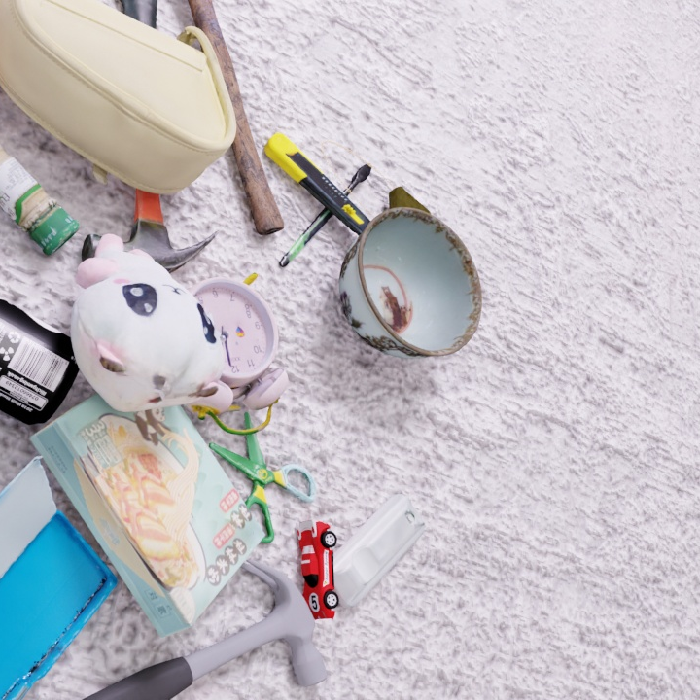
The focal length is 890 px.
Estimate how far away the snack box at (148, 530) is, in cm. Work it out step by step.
Edge pixels: (83, 400), (214, 599)
Physical size ≈ 20.1 cm
Apparent size = √((214 − 83)² + (599 − 400)²) = 238 px
Distance = focal length × physical size / apparent size = 890 × 20.1 / 238 = 75.2 cm
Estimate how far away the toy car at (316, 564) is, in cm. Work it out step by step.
Edge pixels: (316, 521), (322, 618)
Physical size ≈ 9.1 cm
Apparent size = √((322 − 316)² + (618 − 521)²) = 97 px
Distance = focal length × physical size / apparent size = 890 × 9.1 / 97 = 83.5 cm
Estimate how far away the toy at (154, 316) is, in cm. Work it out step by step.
Edge pixels: (116, 235), (117, 410)
Physical size ≈ 14.5 cm
Apparent size = √((117 − 116)² + (410 − 235)²) = 175 px
Distance = focal length × physical size / apparent size = 890 × 14.5 / 175 = 73.7 cm
